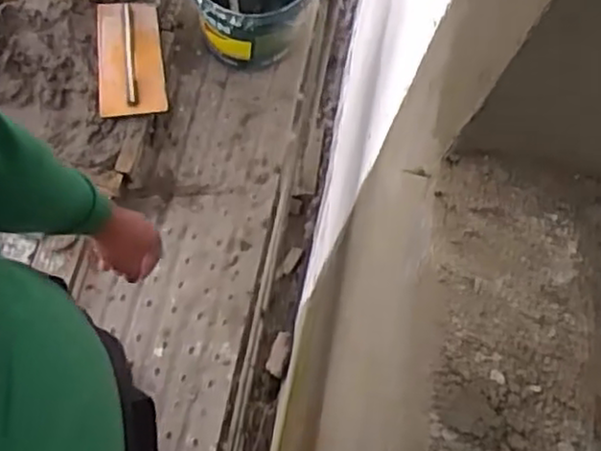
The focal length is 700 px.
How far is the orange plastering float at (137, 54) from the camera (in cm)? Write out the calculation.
Edge pixels: (125, 3), (133, 116)
Actual span ≈ 28.3 cm
Apparent span = √((133 - 125)² + (116 - 3)²) = 113 px
Distance = focal length · actual span / apparent span = 700 · 28.3 / 113 = 175.3 cm
